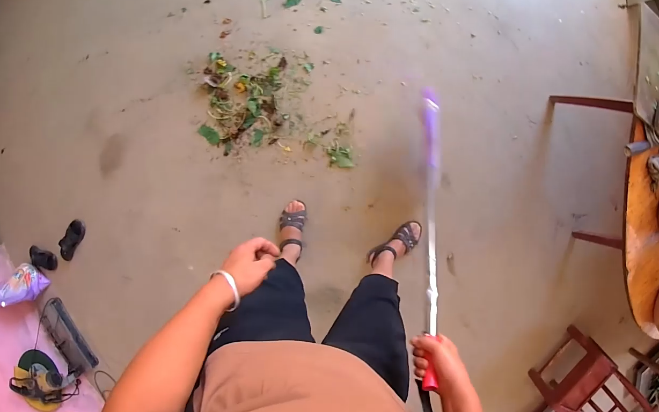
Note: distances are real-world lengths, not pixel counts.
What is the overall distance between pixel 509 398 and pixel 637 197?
1359 mm

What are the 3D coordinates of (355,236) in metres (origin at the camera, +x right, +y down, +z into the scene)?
(0.096, 0.112, 1.229)

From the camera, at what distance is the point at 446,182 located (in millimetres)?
1184

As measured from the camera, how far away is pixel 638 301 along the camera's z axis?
0.595 m

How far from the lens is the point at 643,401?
791mm

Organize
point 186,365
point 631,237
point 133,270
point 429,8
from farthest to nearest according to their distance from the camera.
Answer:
point 133,270, point 429,8, point 631,237, point 186,365

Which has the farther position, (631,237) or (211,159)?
(211,159)

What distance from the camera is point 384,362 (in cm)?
55.9

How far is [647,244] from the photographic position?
0.571 meters

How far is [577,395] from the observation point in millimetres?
1072

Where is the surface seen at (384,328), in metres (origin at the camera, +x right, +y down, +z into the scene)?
(0.114, 0.258, 0.654)

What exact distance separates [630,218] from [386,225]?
84.7 centimetres

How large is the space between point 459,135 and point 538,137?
14.77 inches

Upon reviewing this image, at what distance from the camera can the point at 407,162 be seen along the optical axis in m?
1.177

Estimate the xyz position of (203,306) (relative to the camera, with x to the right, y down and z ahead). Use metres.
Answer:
(-0.167, 0.125, 0.392)

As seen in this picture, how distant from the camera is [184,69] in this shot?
112.0 cm

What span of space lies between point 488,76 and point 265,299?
1.100 meters

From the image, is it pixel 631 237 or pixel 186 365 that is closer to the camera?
pixel 186 365

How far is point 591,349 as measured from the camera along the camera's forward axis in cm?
108.3

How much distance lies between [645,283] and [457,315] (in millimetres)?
821

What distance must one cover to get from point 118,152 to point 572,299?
7.312ft

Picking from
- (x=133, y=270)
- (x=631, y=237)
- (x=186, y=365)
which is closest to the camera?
(x=186, y=365)
